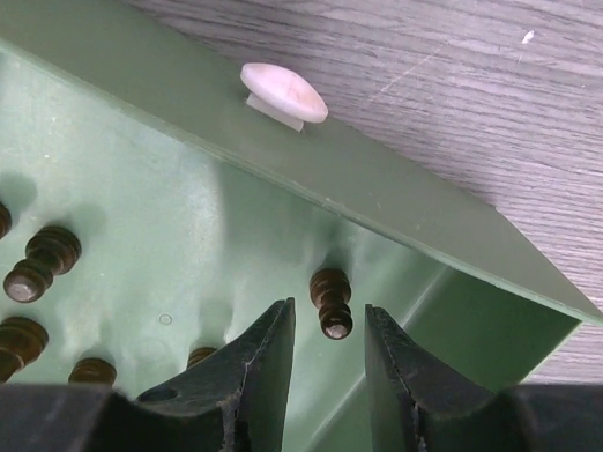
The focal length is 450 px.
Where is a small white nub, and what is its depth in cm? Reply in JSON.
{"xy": [283, 95], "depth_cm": 9.8}
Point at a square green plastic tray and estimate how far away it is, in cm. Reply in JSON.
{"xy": [111, 130], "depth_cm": 13.6}
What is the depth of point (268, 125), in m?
0.098
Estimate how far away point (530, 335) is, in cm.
13.2
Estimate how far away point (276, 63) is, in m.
0.132
